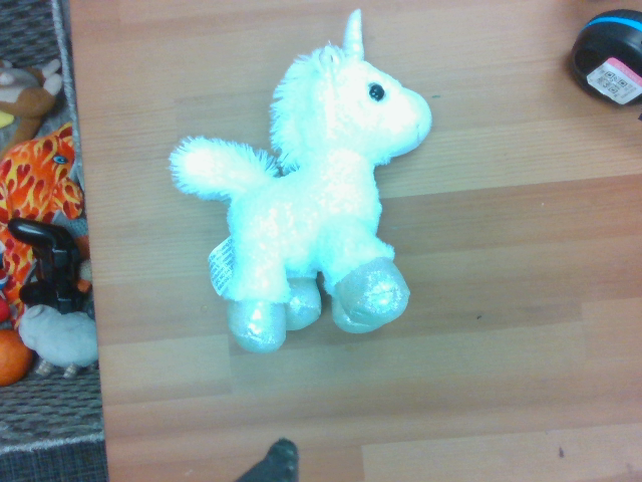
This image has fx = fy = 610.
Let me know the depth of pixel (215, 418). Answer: approx. 43.3 cm
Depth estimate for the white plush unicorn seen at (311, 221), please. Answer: approx. 37.0 cm
